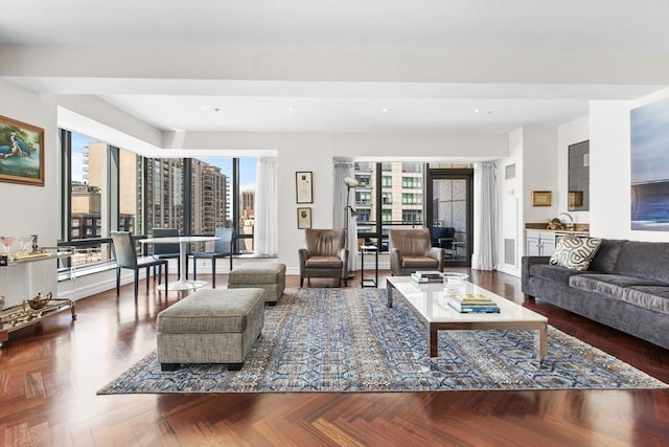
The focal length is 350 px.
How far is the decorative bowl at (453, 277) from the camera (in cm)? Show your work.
Edges: (442, 277), (468, 276)
Real size ~ 25.8 cm
Size in pixels = sqrt((468 - 442)**2 + (277 - 276)**2) = 26 px
Depth = focal length * real size / size in pixels = 350 * 25.8 / 26 = 347.3 cm
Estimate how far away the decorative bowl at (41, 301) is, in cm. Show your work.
Edges: (28, 306), (52, 294)
Real size ~ 25.1 cm
Size in pixels = sqrt((52 - 28)**2 + (306 - 294)**2) = 27 px
Depth = focal length * real size / size in pixels = 350 * 25.1 / 27 = 325.4 cm
